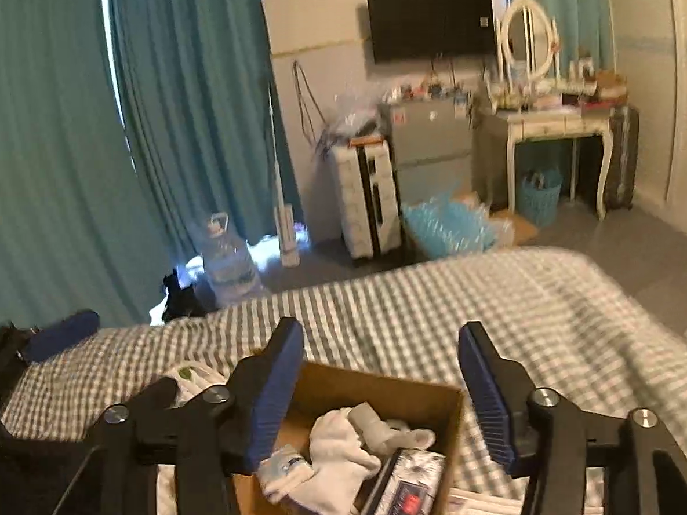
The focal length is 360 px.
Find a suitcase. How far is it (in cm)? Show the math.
Pixel: (364, 178)
Edges: (338, 204), (396, 195)
Size in pixels = √((396 − 338)² + (204 − 195)²) = 59 px
Actual size ≈ 27.9 cm
Distance from the camera = focal length × actual size ÷ size in pixels = 360 × 27.9 ÷ 59 = 170.2 cm
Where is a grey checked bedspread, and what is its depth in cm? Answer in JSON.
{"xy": [551, 311], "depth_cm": 46.3}
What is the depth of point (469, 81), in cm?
189.5
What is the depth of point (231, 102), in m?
1.797
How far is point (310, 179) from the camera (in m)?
2.014
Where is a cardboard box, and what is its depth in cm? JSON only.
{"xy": [322, 390], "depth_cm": 33.6}
